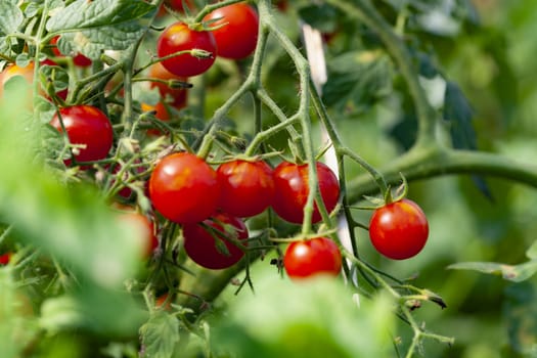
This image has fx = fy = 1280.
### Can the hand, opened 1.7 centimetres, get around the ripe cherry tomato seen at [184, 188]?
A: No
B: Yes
A

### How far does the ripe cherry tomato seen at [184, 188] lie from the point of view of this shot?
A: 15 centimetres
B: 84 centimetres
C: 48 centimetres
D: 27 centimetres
C

